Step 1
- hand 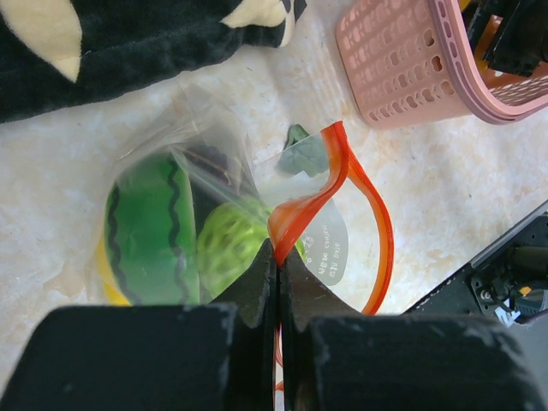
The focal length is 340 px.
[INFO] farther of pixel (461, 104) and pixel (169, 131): Pixel (169, 131).
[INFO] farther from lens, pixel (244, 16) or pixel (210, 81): Pixel (210, 81).
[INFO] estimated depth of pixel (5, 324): 11 inches.
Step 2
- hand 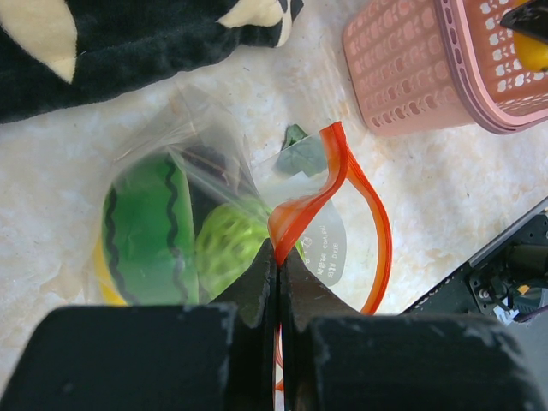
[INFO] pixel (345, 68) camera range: 16 inches.
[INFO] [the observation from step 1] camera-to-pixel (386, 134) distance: 17 inches.
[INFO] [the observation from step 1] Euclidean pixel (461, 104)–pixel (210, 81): 9 inches.
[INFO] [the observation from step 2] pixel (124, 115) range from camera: 13 inches.
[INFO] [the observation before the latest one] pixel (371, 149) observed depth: 17 inches.
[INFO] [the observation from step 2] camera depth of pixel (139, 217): 9 inches.
